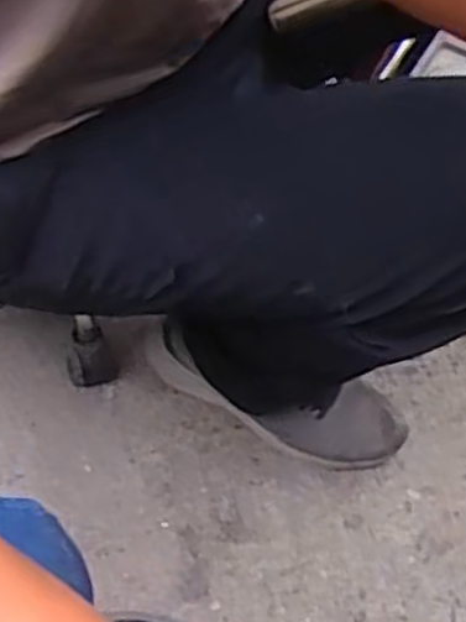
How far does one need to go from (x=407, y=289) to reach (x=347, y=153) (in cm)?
9.1

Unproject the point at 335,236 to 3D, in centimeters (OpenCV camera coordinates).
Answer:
(6.1, -4.5, 53.1)

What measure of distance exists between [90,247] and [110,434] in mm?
395

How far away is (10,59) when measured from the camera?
53.9cm

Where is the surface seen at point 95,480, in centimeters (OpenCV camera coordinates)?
(-15.0, 18.5, 92.3)

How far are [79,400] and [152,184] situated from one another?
44.2 cm

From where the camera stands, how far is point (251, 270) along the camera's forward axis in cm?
56.5

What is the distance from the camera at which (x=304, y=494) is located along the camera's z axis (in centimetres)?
96.1

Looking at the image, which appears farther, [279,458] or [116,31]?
[279,458]

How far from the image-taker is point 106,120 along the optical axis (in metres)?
0.628

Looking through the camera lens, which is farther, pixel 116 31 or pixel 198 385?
pixel 198 385

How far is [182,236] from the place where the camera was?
56.9cm

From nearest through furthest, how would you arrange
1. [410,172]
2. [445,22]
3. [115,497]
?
1. [445,22]
2. [410,172]
3. [115,497]

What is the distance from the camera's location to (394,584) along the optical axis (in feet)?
3.055

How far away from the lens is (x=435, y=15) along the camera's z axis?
1.259 feet

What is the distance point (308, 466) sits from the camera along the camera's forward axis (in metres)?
0.976

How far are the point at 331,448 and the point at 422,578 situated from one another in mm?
167

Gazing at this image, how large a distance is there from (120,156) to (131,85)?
62 millimetres

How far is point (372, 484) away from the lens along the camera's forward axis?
976 mm

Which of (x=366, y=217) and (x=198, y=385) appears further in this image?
(x=198, y=385)

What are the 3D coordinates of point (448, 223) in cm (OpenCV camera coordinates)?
(12.2, -5.0, 50.9)

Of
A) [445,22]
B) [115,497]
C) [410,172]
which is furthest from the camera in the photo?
[115,497]

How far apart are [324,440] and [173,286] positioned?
15.55 inches
